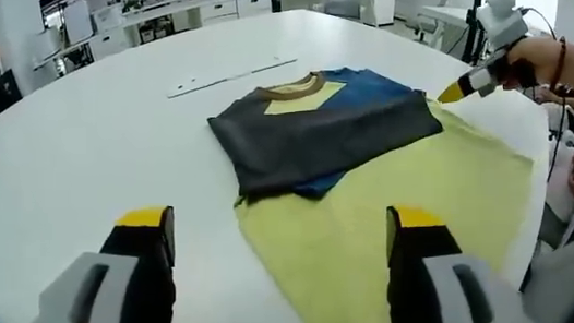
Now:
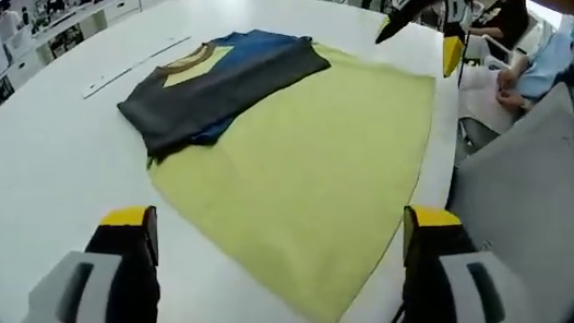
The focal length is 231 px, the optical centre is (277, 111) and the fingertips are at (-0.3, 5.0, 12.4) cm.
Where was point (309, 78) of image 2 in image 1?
[422, 141]
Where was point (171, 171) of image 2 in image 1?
[265, 219]
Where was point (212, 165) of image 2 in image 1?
[313, 225]
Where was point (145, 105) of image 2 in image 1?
[242, 129]
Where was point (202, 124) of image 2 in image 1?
[309, 173]
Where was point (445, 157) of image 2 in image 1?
[527, 252]
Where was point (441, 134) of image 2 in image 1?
[529, 226]
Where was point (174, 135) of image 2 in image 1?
[275, 178]
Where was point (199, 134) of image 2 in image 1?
[304, 185]
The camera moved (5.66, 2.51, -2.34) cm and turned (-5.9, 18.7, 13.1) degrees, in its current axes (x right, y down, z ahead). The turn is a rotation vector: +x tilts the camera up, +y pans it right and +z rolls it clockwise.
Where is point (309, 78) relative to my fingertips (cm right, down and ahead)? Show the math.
Match in image 1: (422, 141)
Lens distortion: too large to triangulate
Estimated depth: about 34.0 cm
Right of the camera: about 4.7 cm
Down from the camera: about -5.1 cm
From the fingertips = (right, down, depth) - fingertips = (4.7, -5.1, 34.0) - (-0.3, 5.0, 12.4) = (5.0, -10.1, 21.6) cm
Between the fingers? no
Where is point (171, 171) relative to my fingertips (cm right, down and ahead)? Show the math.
Match in image 1: (265, 219)
Lens distortion: too large to triangulate
Estimated depth: about 22.0 cm
Right of the camera: about -11.2 cm
Down from the camera: about 6.3 cm
From the fingertips = (right, down, depth) - fingertips = (-11.2, 6.3, 22.0) - (-0.3, 5.0, 12.4) = (-10.9, 1.3, 9.6) cm
Between the fingers? no
